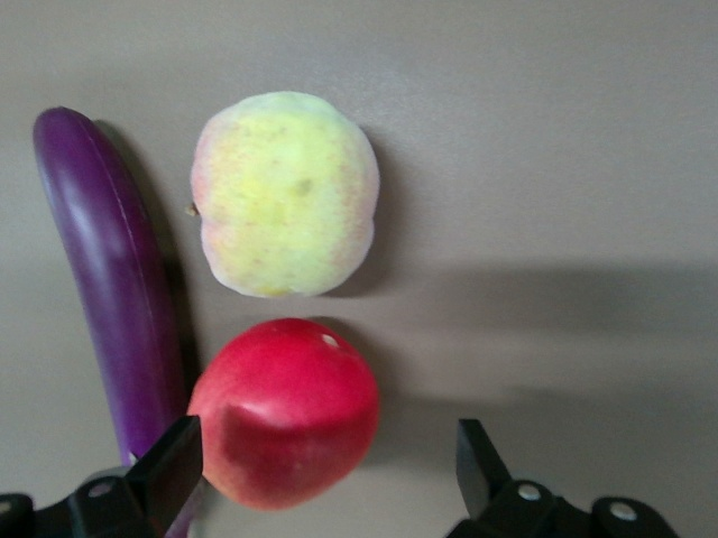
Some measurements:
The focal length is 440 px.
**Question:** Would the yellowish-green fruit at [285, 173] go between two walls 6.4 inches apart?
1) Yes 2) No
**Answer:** 1)

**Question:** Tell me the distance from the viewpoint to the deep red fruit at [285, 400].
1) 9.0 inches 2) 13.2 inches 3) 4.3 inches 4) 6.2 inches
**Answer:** 4)

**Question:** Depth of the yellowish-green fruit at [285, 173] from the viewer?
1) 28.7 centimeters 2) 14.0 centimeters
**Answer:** 2)

